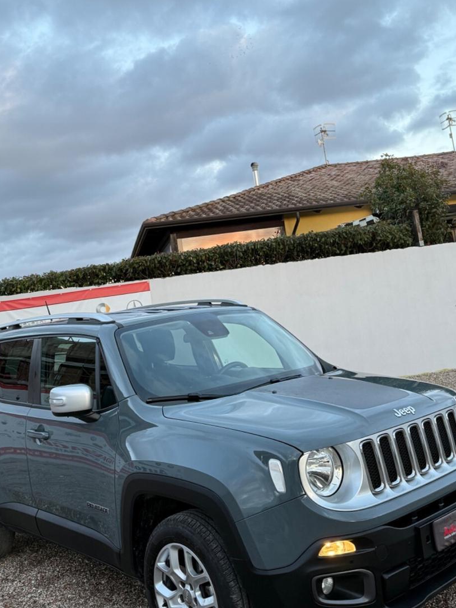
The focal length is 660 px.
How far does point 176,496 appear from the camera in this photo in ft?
10.2

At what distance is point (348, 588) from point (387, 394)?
97cm

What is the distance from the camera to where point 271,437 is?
115 inches

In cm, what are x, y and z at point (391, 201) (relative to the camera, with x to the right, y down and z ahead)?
(435, -273, 1765)

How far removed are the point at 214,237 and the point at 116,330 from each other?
17847 millimetres

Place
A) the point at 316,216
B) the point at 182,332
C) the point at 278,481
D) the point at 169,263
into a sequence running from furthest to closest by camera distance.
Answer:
the point at 316,216, the point at 169,263, the point at 182,332, the point at 278,481

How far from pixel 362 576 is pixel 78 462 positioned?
66.9 inches

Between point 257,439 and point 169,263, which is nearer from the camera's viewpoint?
point 257,439

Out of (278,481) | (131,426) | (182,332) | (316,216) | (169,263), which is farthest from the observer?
(316,216)

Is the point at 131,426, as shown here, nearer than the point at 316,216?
Yes

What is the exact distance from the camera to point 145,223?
21.4 meters

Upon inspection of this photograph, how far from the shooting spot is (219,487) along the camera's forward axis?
2925mm

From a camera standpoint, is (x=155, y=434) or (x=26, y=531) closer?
(x=155, y=434)

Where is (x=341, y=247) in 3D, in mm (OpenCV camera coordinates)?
(2213, -1125, 13039)

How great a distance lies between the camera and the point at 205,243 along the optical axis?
70.7 ft

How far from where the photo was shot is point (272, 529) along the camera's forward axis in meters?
2.81

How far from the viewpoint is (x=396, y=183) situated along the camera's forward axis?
17.7m

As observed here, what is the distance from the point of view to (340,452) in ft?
9.56

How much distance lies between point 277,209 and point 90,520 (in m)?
18.0

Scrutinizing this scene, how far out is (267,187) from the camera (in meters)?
24.7

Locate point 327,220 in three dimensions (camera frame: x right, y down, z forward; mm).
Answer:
(3313, -2781, 22048)

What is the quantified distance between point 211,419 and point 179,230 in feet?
60.5

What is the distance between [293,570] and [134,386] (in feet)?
4.33
